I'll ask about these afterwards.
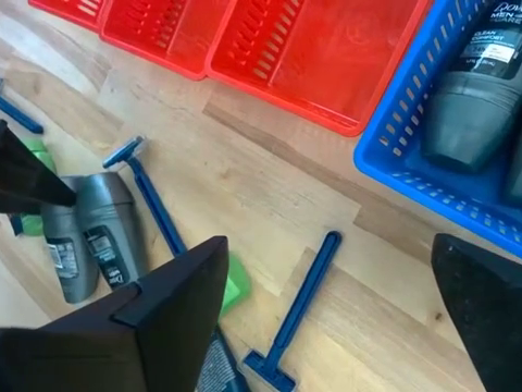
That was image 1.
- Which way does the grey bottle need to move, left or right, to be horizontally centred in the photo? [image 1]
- Right.
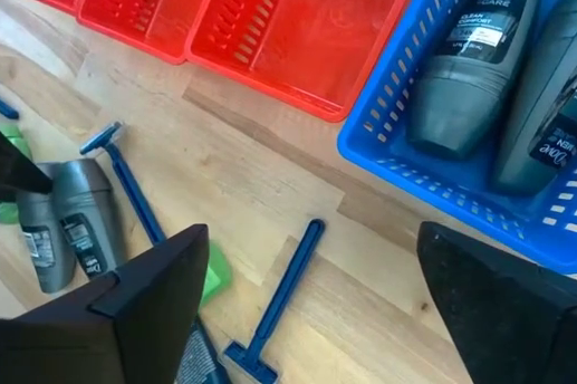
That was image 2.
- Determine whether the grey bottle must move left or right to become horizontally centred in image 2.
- Right.
